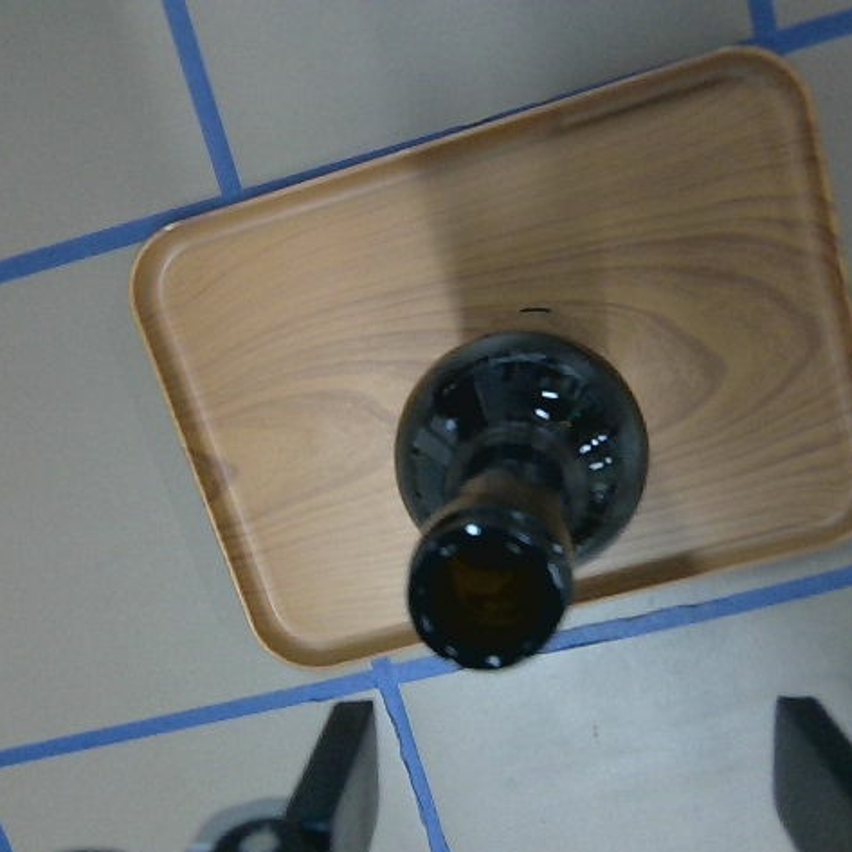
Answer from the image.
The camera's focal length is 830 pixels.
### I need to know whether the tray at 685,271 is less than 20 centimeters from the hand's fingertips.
Nope

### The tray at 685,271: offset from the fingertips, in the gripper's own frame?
Right: 6.6 centimeters; up: 10.8 centimeters; forward: 22.1 centimeters

